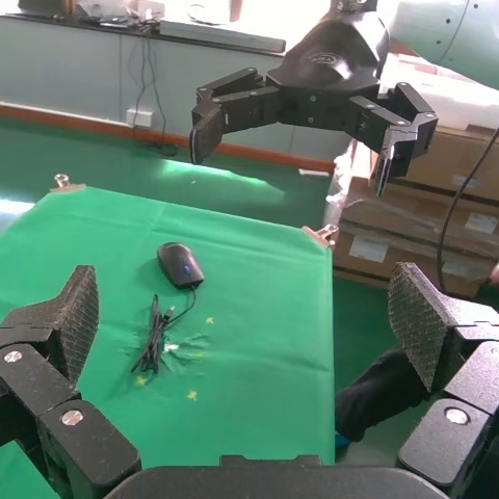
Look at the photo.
Question: Can you estimate how wide the mouse actually is?
Answer: roughly 60 mm

Question: Tell me the distance from the viewpoint to the mouse.
Answer: roughly 742 mm

